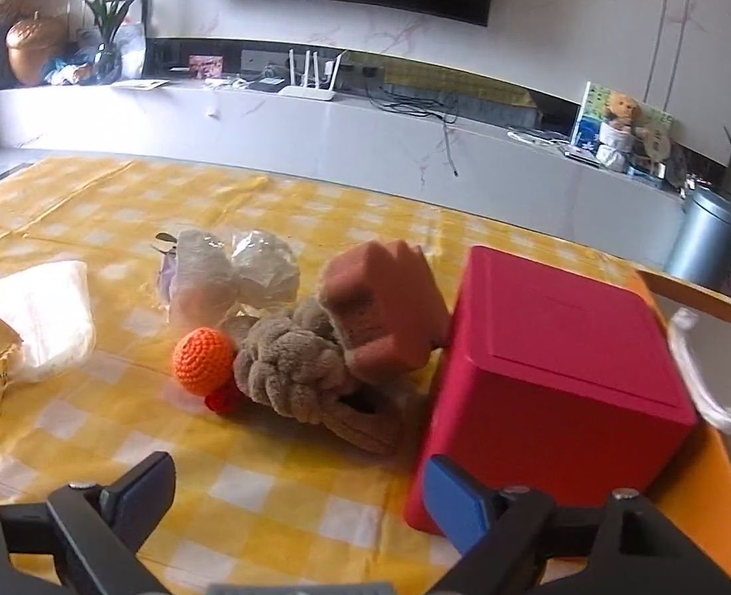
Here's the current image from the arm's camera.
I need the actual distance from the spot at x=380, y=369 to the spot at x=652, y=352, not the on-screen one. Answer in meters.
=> ~0.15 metres
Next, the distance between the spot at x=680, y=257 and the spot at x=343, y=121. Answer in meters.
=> ~1.32 metres
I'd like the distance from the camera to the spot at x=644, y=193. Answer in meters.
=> ~1.64 metres
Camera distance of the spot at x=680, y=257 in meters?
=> ~1.58 metres
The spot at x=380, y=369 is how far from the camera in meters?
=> ~0.27 metres
